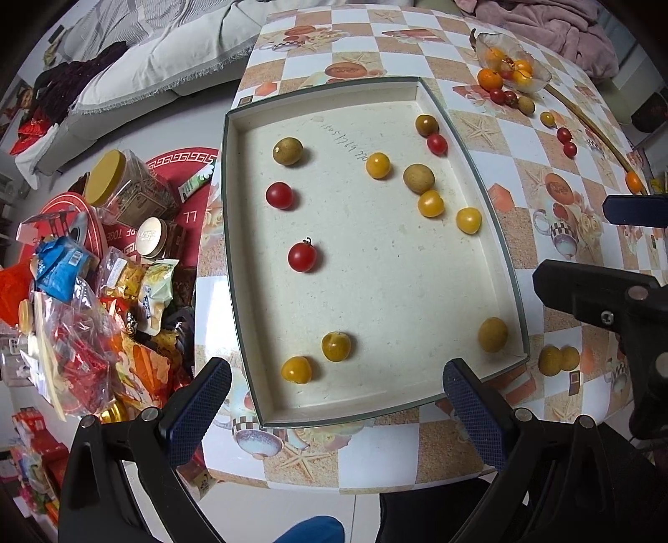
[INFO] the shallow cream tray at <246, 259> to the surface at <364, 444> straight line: 18.2cm
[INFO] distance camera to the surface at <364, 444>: 18.0cm
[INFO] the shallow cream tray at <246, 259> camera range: 20.6cm
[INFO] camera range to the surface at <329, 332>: 19.6cm
